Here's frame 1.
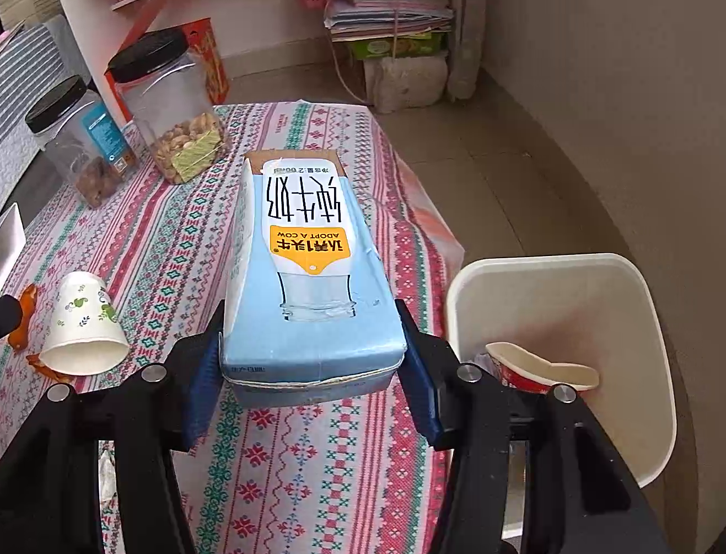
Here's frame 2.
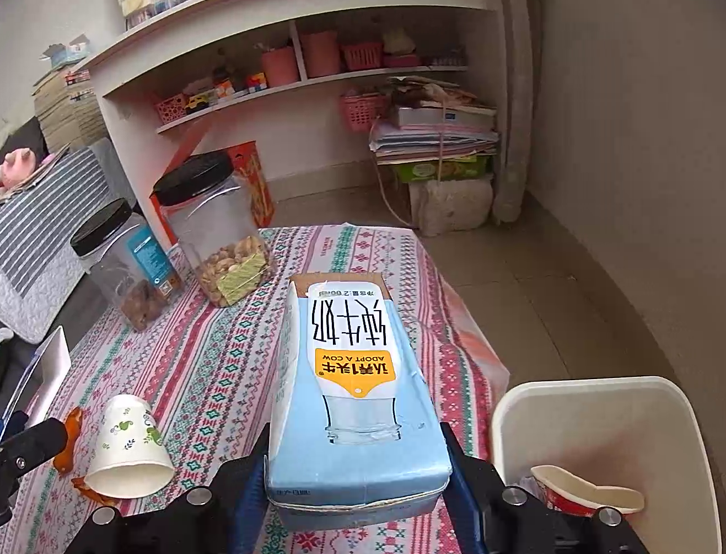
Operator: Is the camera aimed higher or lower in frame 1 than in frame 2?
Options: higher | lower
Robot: lower
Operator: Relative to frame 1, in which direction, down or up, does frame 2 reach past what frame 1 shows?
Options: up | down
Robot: up
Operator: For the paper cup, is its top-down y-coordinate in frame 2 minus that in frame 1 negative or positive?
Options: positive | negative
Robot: positive
